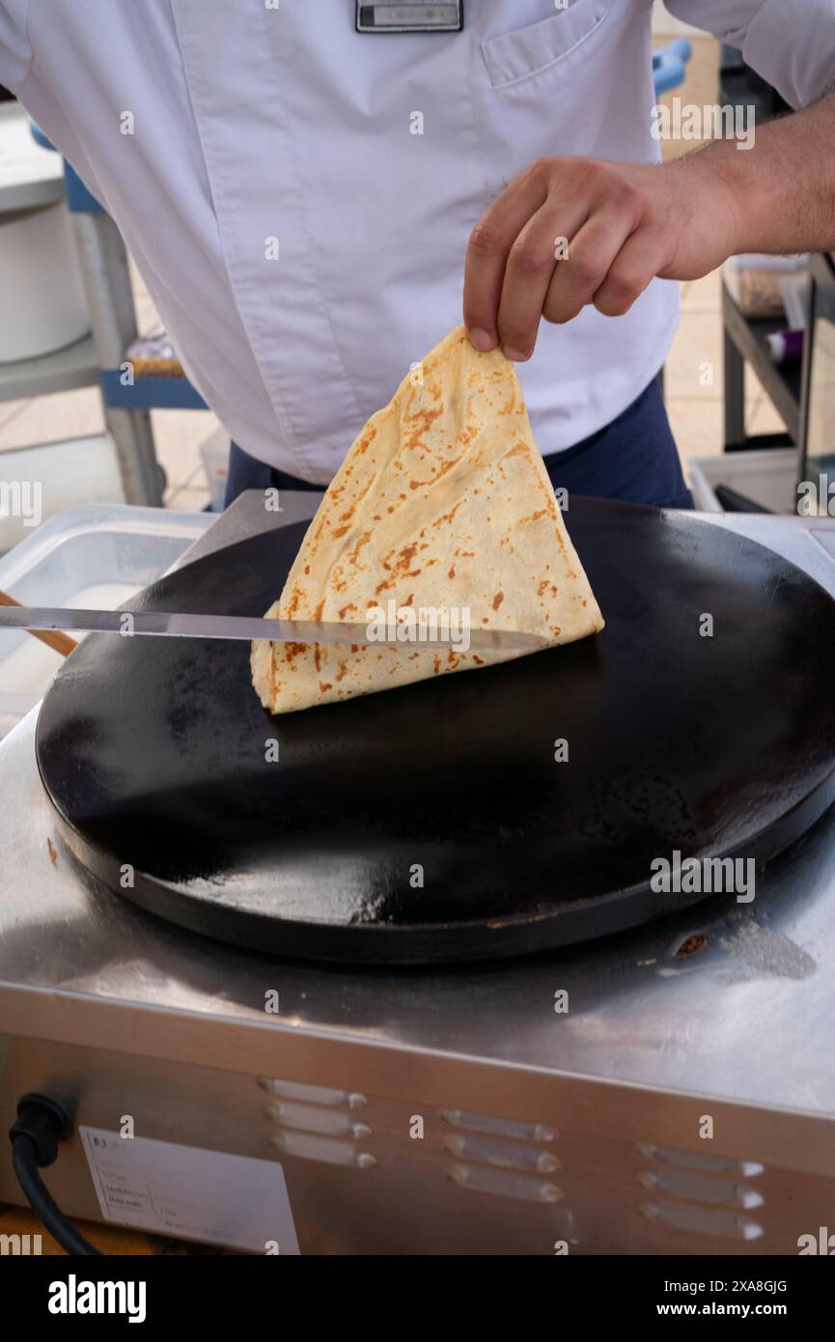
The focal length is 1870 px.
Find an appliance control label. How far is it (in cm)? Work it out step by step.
Pixel: (189, 1192)
Endpoints: (88, 1162), (292, 1221)
Size in the image = √((292 − 88)² + (1221 − 1162)²) = 212 px
True size ≈ 9.5 cm
Distance from the camera = focal length × true size ÷ size in the image = 1870 × 9.5 ÷ 212 = 83.8 cm
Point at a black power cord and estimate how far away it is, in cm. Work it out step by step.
Pixel: (38, 1155)
Endpoints: (28, 1094), (68, 1252)
Size in the image = √((68 − 28)² + (1252 − 1094)²) = 163 px
True size ≈ 7.2 cm
Distance from the camera = focal length × true size ÷ size in the image = 1870 × 7.2 ÷ 163 = 82.6 cm
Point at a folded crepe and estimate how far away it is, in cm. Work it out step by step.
Pixel: (431, 539)
Endpoints: (294, 711), (522, 399)
Size in the image = √((522 − 294)² + (711 − 399)²) = 386 px
True size ≈ 19.1 cm
Distance from the camera = focal length × true size ÷ size in the image = 1870 × 19.1 ÷ 386 = 92.5 cm
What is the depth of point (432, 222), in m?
1.072
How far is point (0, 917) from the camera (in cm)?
83.2
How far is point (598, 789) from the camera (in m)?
0.816
